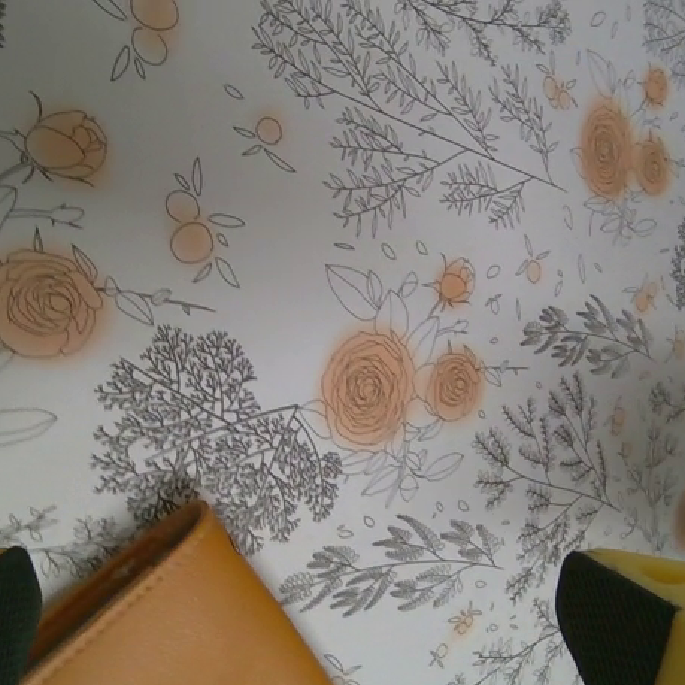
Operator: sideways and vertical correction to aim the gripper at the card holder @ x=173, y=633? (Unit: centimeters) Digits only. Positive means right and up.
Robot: [-3.7, -5.9]
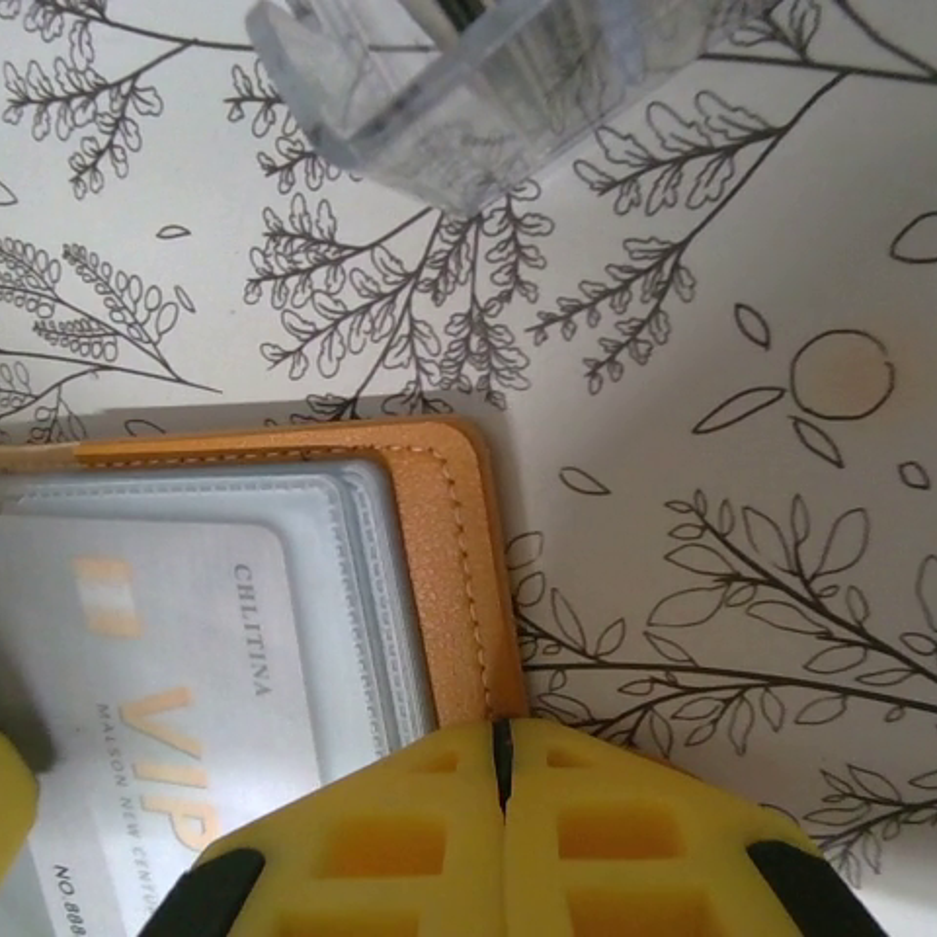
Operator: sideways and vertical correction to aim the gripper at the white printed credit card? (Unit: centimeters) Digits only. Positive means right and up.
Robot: [-4.9, +0.8]
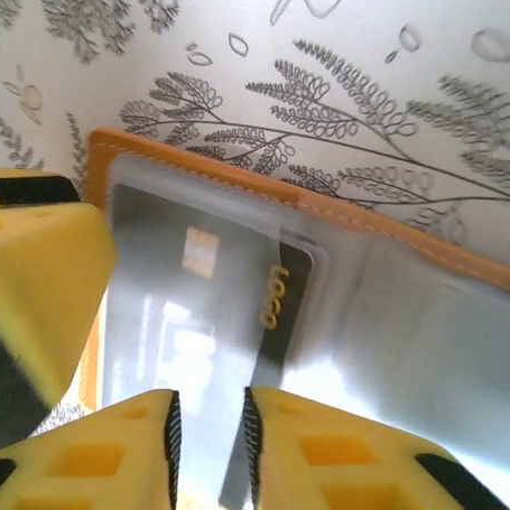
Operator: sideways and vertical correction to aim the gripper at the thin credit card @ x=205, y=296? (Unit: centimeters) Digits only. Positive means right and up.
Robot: [-0.1, +1.4]
